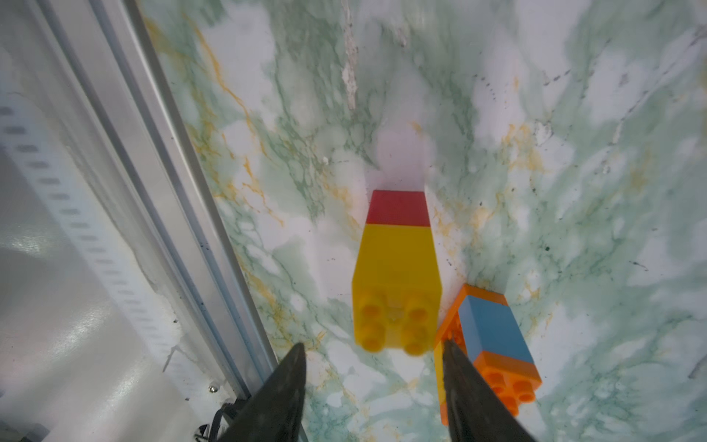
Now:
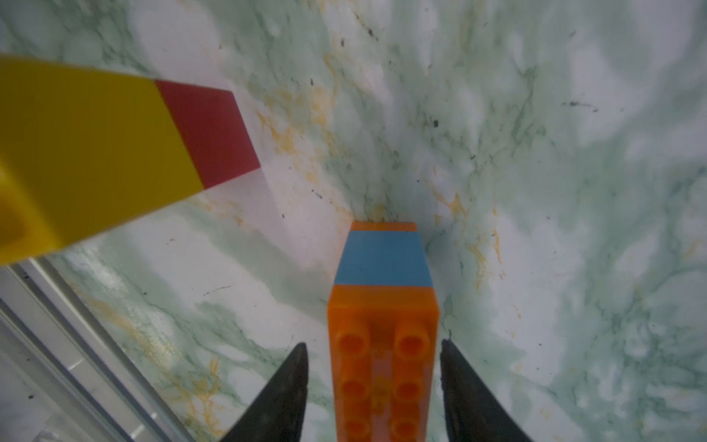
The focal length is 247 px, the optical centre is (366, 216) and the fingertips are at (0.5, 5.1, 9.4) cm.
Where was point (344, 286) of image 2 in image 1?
[488, 352]
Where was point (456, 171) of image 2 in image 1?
[545, 276]
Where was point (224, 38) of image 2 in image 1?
[436, 162]
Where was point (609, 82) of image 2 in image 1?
[662, 259]
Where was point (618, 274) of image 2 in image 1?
[612, 353]
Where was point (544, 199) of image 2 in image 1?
[590, 305]
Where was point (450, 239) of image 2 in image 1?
[521, 309]
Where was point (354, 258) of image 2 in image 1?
[481, 329]
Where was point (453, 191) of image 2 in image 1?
[537, 285]
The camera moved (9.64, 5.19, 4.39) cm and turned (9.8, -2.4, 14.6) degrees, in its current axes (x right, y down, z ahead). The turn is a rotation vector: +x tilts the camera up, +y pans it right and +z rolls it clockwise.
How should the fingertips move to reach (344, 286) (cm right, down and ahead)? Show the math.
Same point in image 1: (488, 352)
Lens distortion: small
With the camera's turn undone = (488, 352) rotated by (-9.8, 2.4, -14.6) degrees = (556, 374)
Disparity in x = 556 - 344 = 212 px
Pixels from centre = 556 - 366 = 190 px
Depth = (focal length * move right - pixels from centre * move ahead) / disparity = (247 * 9.64 - 190 * 4.39) / 212 = (2381.08 - 834.1) / 212 = 1546.98 / 212 = 7.3 cm
Right of the camera ~ -0.7 cm
Down from the camera ~ 1.9 cm
Offset = (right, down, depth) - fingertips = (-0.7, 1.9, 7.3) - (0.5, 5.1, 9.4) = (-1.2, -3.2, -2.1) cm
Would the fingertips close on that exact spot? no
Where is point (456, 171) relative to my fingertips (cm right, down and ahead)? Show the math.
Same point in image 1: (545, 276)
Lens distortion: small
With the camera's turn undone = (545, 276) rotated by (-9.8, 2.4, -14.6) degrees = (585, 272)
Disparity in x = 585 - 456 = 129 px
Pixels from centre = 585 - 366 = 219 px
Depth = (focal length * move right - pixels from centre * move ahead) / disparity = (247 * 9.64 - 219 * 4.39) / 129 = (2381.08 - 961.41) / 129 = 1419.67 / 129 = 11.0 cm
Right of the camera = (x - centre x) * depth / focal length = (456 - 366) * 11.0 / 247 = 4.0 cm
Down from the camera = (y - centre y) * depth / focal length = (171 - 216) * 11.0 / 247 = -2.0 cm
Offset = (right, down, depth) - fingertips = (4.0, -2.0, 11.0) - (0.5, 5.1, 9.4) = (3.5, -7.1, 1.6) cm
Would the fingertips close on that exact spot? no
